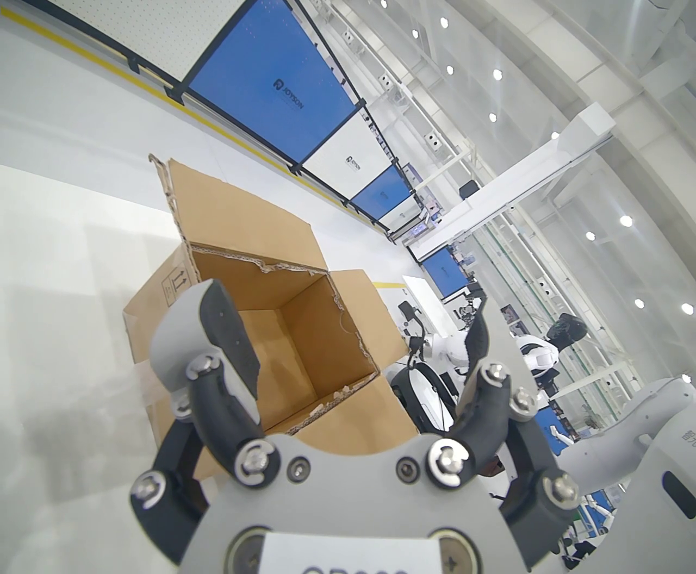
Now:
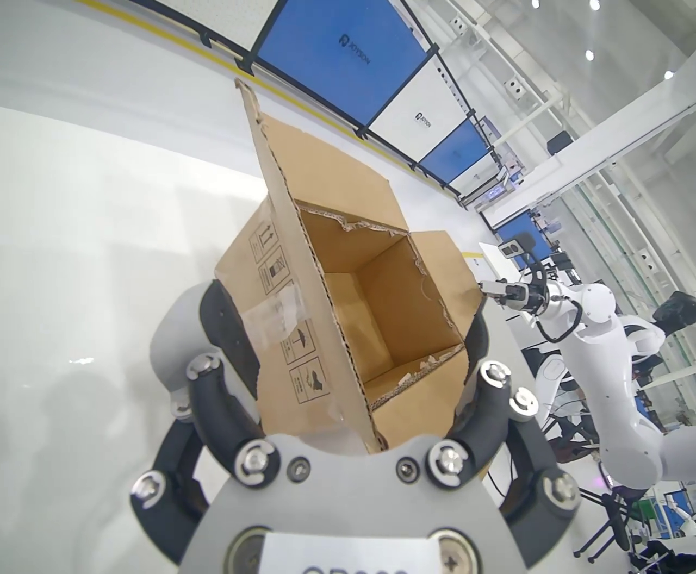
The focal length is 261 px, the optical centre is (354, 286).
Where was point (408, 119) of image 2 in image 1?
[339, 161]
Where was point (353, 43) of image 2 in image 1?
[287, 88]
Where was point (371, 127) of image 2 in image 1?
[304, 165]
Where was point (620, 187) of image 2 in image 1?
[518, 227]
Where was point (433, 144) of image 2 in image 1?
[363, 184]
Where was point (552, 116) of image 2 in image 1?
[463, 167]
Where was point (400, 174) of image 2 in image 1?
[333, 210]
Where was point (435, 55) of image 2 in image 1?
[362, 108]
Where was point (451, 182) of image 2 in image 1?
[380, 219]
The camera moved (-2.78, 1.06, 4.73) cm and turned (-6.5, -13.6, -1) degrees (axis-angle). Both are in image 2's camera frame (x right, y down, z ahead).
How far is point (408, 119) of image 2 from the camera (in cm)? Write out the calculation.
Match in image 1: (339, 161)
Lens distortion: small
With the camera's turn undone = (339, 161) rotated by (6.5, 13.6, 1) degrees = (405, 120)
Disparity in x = 405 − 408 = -3 px, too small to triangulate
Depth ≈ 310.3 cm
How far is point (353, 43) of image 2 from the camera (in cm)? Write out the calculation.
Match in image 1: (287, 88)
Lens distortion: too large to triangulate
Depth ≈ 209.1 cm
